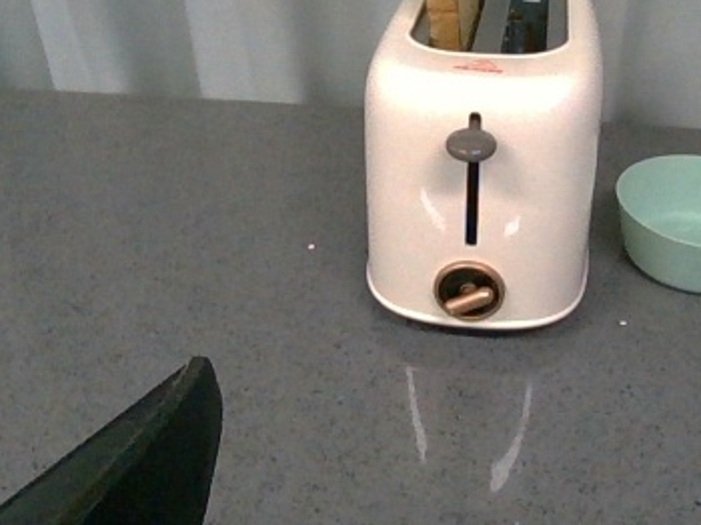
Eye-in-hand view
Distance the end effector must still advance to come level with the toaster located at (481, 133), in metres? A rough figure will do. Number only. 0.28
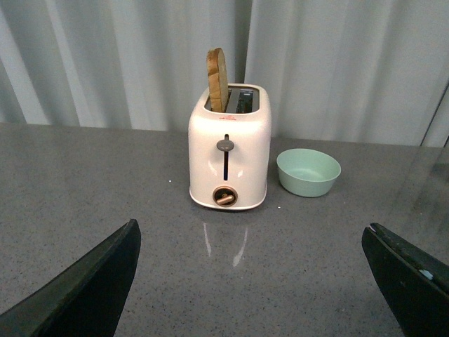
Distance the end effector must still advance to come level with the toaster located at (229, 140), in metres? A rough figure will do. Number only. 0.28
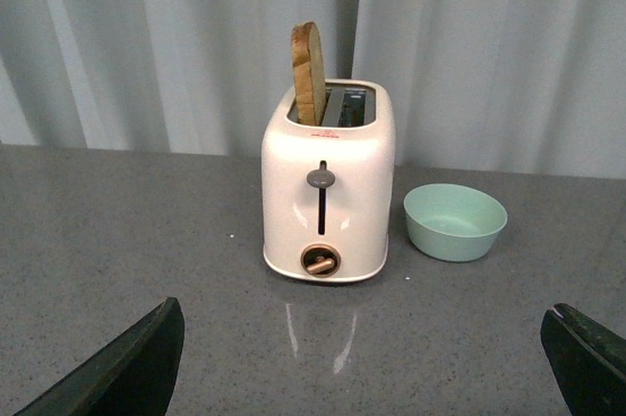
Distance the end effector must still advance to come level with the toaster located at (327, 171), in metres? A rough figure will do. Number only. 0.28
